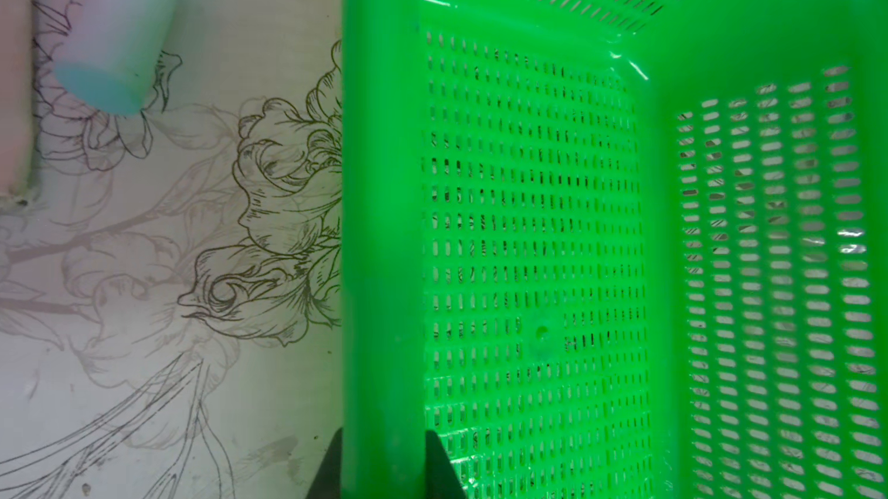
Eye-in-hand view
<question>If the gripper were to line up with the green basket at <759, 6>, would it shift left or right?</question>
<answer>It's right for the green basket at <759, 6>.</answer>
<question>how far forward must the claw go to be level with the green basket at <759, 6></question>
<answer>14.5cm more.</answer>
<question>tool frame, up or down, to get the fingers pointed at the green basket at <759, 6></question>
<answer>Shift up.</answer>
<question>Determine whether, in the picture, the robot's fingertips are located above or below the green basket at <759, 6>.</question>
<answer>In the picture, the robot's fingertips are below the green basket at <759, 6>.</answer>
